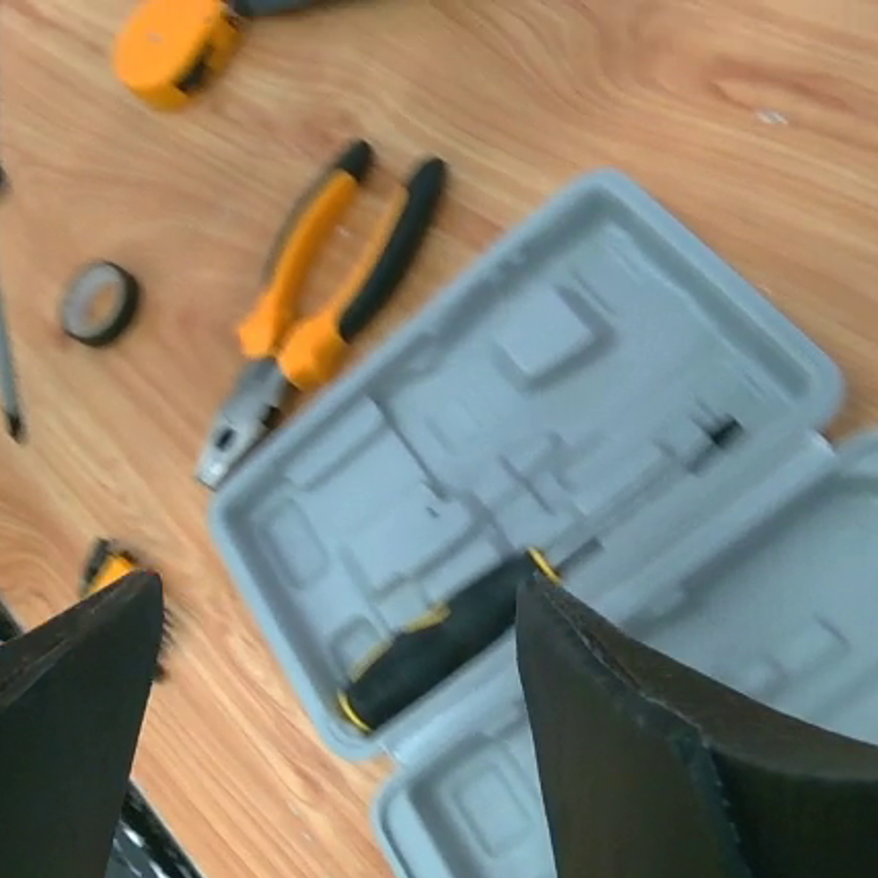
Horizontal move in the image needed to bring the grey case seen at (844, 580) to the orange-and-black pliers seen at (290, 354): left.
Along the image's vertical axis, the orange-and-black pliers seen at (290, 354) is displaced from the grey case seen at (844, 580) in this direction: up.
